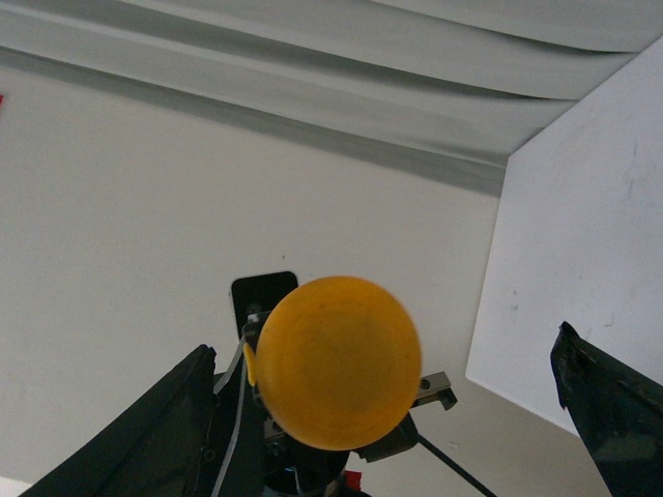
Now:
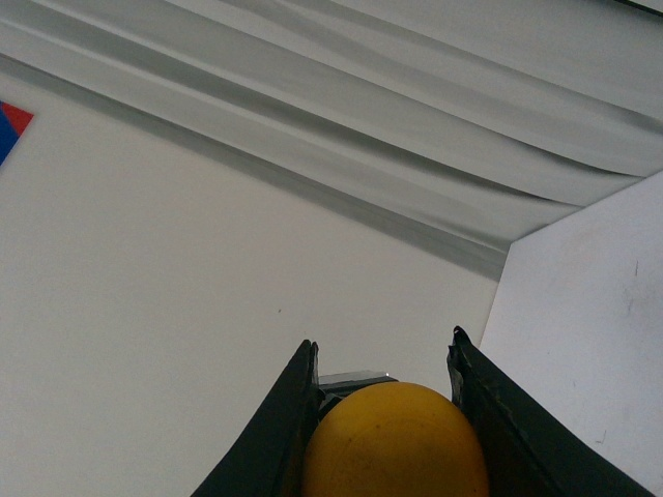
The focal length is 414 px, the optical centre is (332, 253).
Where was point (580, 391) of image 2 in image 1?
[588, 283]
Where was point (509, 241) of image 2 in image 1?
[506, 154]
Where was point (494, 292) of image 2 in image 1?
[496, 209]
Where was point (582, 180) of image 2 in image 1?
[573, 68]
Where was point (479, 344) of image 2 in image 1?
[487, 261]
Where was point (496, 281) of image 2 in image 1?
[497, 197]
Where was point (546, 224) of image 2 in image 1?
[542, 127]
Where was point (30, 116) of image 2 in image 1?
[2, 98]
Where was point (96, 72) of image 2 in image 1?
[54, 37]
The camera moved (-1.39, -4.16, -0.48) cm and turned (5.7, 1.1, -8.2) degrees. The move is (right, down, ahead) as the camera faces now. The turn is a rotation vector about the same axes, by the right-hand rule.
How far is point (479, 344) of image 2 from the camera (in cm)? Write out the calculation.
In image 1: (487, 261)
Lens distortion: small
Without the rotation = (487, 261) rotated by (-5.7, -1.1, 8.2) degrees = (474, 324)
Shift in y = 324 - 344 = -20 px
Pixels from centre = 324 - 253 = 71 px
Depth = (focal length × move down - pixels from centre × move ahead) / shift = (414 × (-4.16) - 71 × (-0.48)) / (-20) = (-1722.24 - (-34.08)) / (-20) = -1688.16 / (-20) = 84.4 cm
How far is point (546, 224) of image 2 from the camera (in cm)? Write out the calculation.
In image 1: (542, 127)
Lens distortion: small
Without the rotation = (542, 127) rotated by (-5.7, -1.1, 8.2) degrees = (540, 201)
Shift in y = 201 - 224 = -23 px
Pixels from centre = 201 - 253 = -52 px
Depth = (focal length × move down - pixels from centre × move ahead) / shift = (414 × (-4.16) - (-52) × (-0.48)) / (-23) = (-1722.24 - 24.96) / (-23) = -1747.2 / (-23) = 76.0 cm
